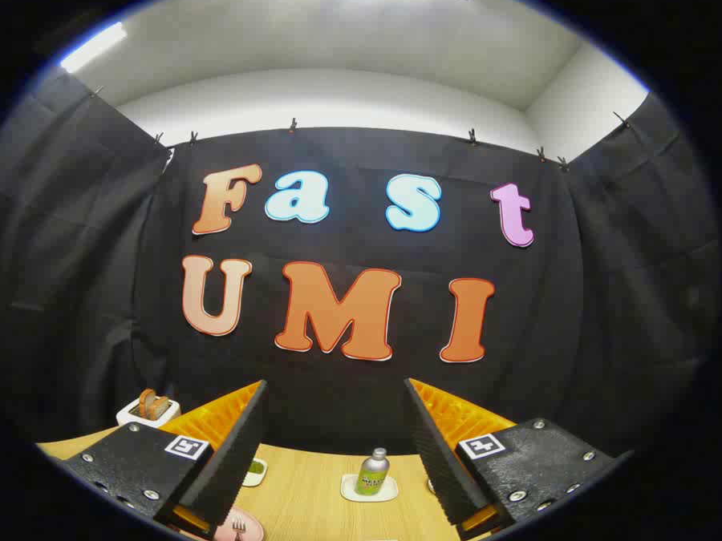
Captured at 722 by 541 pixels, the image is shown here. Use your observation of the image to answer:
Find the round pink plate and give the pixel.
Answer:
[249, 530]

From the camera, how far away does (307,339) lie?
0.742m

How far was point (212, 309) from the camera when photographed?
30.71 inches

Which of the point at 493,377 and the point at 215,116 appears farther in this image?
the point at 215,116

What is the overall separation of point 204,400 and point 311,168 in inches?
41.04

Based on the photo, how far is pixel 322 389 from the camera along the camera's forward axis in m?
0.714

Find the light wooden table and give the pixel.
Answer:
[309, 498]

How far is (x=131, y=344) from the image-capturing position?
0.690 m

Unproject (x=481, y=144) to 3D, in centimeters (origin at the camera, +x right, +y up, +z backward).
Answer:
(48.4, 56.5, -84.4)

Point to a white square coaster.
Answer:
(349, 490)

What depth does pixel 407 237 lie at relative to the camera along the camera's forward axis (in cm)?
78.4

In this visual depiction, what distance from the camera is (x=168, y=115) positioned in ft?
3.357

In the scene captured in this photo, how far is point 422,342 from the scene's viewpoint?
2.383 ft

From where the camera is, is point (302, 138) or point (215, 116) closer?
point (302, 138)

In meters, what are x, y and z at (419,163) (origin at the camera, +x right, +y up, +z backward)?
(0.212, 0.429, -0.834)

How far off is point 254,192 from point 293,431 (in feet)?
3.139

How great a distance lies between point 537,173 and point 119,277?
173.0 centimetres

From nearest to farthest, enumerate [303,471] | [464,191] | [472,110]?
[303,471] → [464,191] → [472,110]

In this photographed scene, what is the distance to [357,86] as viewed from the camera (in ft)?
3.278

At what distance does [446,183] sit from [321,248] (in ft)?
1.605
